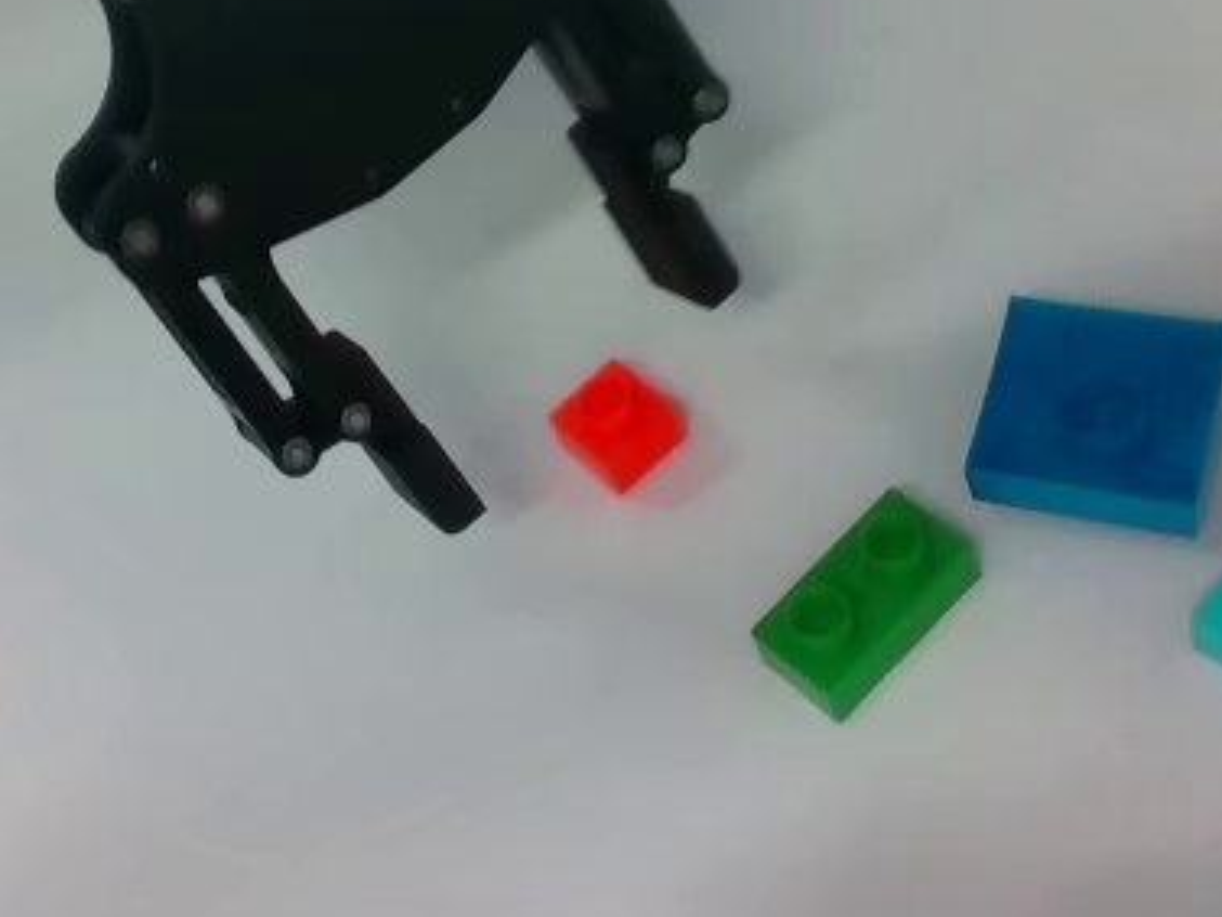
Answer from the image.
Query: What distance is the small green block at [849, 622] from the camera at? Roughly is fine.
Result: 11 inches.
